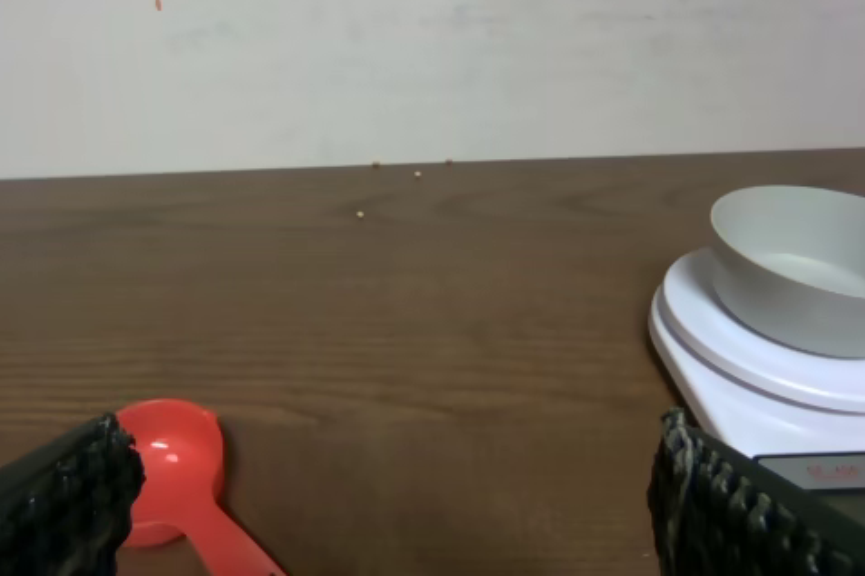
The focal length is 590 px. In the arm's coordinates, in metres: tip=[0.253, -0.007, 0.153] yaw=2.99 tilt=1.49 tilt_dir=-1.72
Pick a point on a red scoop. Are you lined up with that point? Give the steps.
Red scoop: pixel (171, 424)
Going straight down, the gripper lands: below the picture
Error right in the picture ≈ -0.115 m
Error up in the picture ≈ 0.138 m
Picture right, in the arm's axes = (cos(yaw), sin(yaw)) = (cos(2.99), sin(2.99)) = (-0.989, 0.151)
Picture up, in the arm's axes = (-sin(yaw), cos(yaw)) = (-0.151, -0.989)
Move = error right × picture right + error up × picture up = -0.115 × (-0.989, 0.151) + 0.138 × (-0.151, -0.989) = (0.093, -0.154) m
Goal = tip + move = (0.253, -0.007) + (0.093, -0.154) = (0.346, -0.161) m
Length of the move = √(0.093² + (-0.154)²) = 0.180 m
Lined up (within 0.02 m)? 0.180 ≥ 0.02, so no
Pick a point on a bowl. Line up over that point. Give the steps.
Bowl: pixel (842, 274)
Going straight down, the gripper lands: below the picture
Error right in the picture ≈ 0.262 m
Error up in the picture ≈ 0.228 m
Picture right, in the arm's axes = (cos(yaw), sin(yaw)) = (cos(2.99), sin(2.99)) = (-0.989, 0.151)
Picture up, in the arm's axes = (-sin(yaw), cos(yaw)) = (-0.151, -0.989)
Move = error right × picture right + error up × picture up = 0.262 × (-0.989, 0.151) + 0.228 × (-0.151, -0.989) = (-0.294, -0.186) m
Goal = tip + move = (0.253, -0.007) + (-0.294, -0.186) = (-0.041, -0.193) m
Length of the move = √((-0.294)² + (-0.186)²) = 0.348 m
Lined up before the move (within 0.02 m)? 0.348 ≥ 0.02, so no
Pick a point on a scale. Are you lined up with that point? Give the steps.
Scale: pixel (855, 424)
Going straight down, the gripper lands: below the picture
Error right in the picture ≈ 0.213 m
Error up in the picture ≈ 0.132 m
Picture right, in the arm's axes = (cos(yaw), sin(yaw)) = (cos(2.99), sin(2.99)) = (-0.989, 0.151)
Picture up, in the arm's axes = (-sin(yaw), cos(yaw)) = (-0.151, -0.989)
Move = error right × picture right + error up × picture up = 0.213 × (-0.989, 0.151) + 0.132 × (-0.151, -0.989) = (-0.231, -0.098) m
Goal = tip + move = (0.253, -0.007) + (-0.231, -0.098) = (0.022, -0.105) m
Length of the move = √((-0.231)² + (-0.098)²) = 0.251 m
Lined up (within 0.02 m)? 0.251 ≥ 0.02, so no
